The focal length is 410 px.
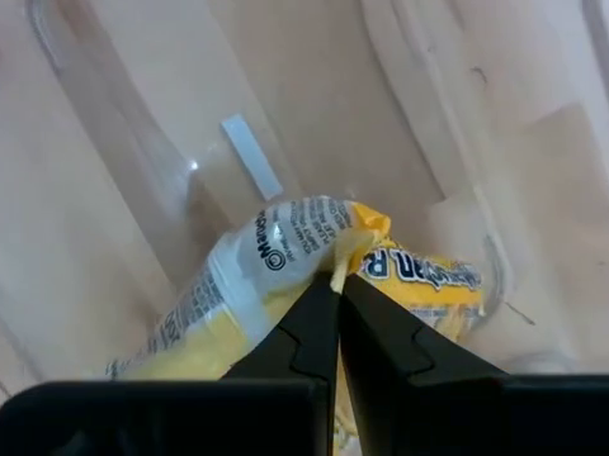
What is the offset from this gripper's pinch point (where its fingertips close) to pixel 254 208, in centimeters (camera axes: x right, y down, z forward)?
(-3.4, -2.7, 7.8)

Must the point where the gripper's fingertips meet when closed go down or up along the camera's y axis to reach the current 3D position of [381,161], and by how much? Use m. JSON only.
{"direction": "up", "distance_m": 0.048}

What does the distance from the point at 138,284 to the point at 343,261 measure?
0.12 meters

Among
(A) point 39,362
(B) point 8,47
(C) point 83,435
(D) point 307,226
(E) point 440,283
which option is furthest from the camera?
(A) point 39,362

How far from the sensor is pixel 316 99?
0.18m

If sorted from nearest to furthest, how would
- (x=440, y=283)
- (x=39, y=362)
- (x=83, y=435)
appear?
(x=83, y=435), (x=440, y=283), (x=39, y=362)

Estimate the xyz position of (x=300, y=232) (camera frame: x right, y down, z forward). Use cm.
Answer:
(-0.1, 0.1, 11.0)

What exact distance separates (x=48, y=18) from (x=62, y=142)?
50mm

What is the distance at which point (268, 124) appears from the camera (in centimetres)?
18.0

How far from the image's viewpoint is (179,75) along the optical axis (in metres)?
0.17

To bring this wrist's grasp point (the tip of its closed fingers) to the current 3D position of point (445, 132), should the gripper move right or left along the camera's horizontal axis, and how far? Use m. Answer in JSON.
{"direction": "right", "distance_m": 0.052}

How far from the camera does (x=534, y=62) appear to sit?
0.18 m

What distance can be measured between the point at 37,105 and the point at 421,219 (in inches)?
6.92

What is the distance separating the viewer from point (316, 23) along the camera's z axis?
0.17 meters

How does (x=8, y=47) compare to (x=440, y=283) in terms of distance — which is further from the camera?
(x=8, y=47)

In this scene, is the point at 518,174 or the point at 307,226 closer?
the point at 307,226

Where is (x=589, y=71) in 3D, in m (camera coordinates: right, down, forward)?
(0.126, -0.069, 0.180)

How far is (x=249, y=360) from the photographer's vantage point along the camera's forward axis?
6.4 centimetres

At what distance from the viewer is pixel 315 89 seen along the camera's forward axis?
0.584 ft

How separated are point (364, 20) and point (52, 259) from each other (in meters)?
0.17

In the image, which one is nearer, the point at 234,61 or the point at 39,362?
the point at 234,61

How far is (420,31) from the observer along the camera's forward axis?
0.573ft

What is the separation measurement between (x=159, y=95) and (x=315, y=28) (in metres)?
0.07

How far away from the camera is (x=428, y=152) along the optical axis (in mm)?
185

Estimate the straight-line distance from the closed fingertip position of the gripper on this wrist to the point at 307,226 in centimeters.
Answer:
2.1

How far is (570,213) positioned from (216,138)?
6.58 inches

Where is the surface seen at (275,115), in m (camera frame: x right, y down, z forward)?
(-0.012, -0.049, 0.180)
